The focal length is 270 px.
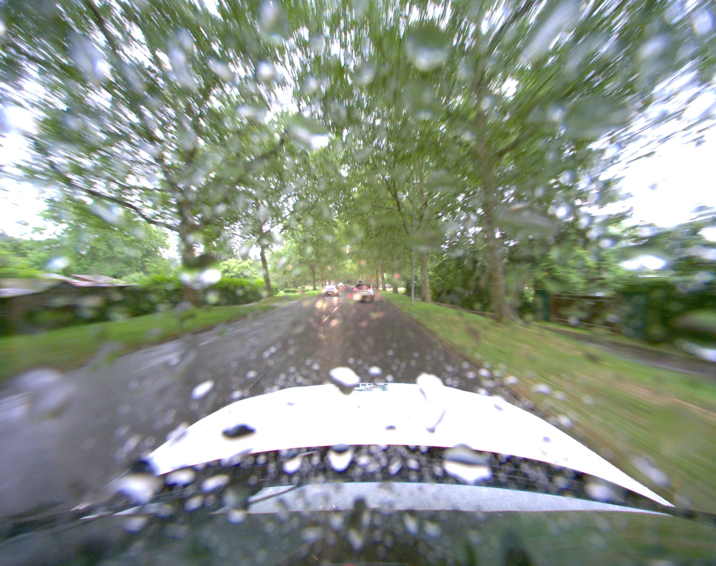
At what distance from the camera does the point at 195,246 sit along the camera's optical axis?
14.6 m

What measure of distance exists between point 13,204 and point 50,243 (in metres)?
41.5

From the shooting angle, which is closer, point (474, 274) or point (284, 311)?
point (284, 311)

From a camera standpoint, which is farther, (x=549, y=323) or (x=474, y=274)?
(x=474, y=274)

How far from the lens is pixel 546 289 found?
16216 mm

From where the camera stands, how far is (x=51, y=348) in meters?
5.58

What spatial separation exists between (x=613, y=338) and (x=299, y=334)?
12100mm

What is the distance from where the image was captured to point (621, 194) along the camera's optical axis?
8555 mm

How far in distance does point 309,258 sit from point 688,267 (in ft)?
152

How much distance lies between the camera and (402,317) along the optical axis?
1169 centimetres

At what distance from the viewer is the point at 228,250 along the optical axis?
30540mm

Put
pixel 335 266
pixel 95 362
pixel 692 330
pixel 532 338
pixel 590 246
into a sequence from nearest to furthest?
pixel 95 362, pixel 532 338, pixel 692 330, pixel 590 246, pixel 335 266

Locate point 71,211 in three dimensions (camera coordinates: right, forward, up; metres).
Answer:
(-16.27, 14.96, 3.85)

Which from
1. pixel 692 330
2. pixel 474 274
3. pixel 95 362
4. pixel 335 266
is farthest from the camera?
pixel 335 266

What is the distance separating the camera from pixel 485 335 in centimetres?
703

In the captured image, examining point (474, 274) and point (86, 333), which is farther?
point (474, 274)

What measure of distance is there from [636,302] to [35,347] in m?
18.7

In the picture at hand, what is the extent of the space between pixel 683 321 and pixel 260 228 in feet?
93.3

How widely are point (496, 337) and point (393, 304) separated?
12312 millimetres

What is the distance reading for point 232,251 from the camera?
2940cm

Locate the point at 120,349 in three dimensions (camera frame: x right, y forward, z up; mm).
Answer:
(-5509, 6091, -1518)

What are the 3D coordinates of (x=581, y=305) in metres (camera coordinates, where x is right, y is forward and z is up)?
(11.14, 13.64, -1.19)

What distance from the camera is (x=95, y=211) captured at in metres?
15.4
